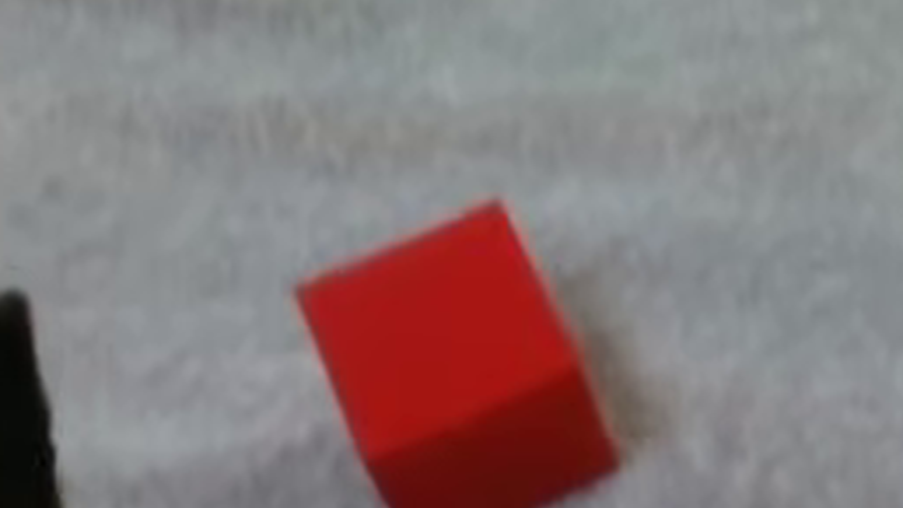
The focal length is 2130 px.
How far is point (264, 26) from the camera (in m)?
0.455
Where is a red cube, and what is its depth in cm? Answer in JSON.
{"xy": [456, 380], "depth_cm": 35.1}
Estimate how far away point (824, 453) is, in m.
0.374
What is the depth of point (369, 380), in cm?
35.3
